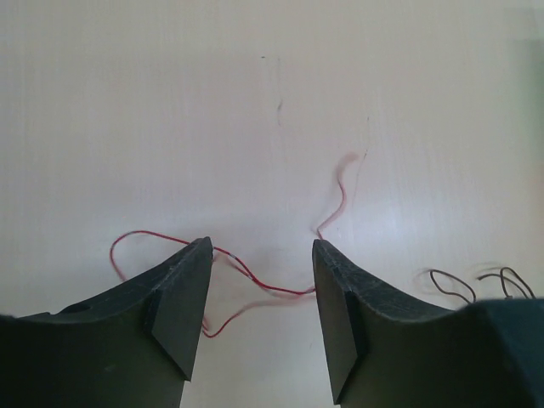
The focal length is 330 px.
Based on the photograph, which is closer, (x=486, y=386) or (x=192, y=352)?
(x=486, y=386)

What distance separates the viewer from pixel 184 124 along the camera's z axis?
239 millimetres

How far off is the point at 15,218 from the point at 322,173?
21.0cm

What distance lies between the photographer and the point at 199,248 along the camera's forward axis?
131mm

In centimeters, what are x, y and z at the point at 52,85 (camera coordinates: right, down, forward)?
(-15.0, -8.3, 22.2)

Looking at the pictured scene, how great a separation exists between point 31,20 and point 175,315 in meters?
0.244

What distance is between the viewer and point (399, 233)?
10.56 inches

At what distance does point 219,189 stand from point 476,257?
8.80 inches

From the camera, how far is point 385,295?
84 millimetres

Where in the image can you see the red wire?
(277,288)

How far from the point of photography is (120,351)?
65mm

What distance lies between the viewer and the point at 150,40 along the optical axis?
0.242m

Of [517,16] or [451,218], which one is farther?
[517,16]

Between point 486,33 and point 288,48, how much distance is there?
0.674ft

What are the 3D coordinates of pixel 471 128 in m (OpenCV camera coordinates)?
(0.179, -0.073, 0.299)

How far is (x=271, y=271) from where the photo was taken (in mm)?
240

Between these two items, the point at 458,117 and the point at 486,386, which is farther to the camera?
the point at 458,117

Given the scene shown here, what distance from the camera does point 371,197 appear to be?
0.874 feet

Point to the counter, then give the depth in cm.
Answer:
(255, 102), 25.4 cm
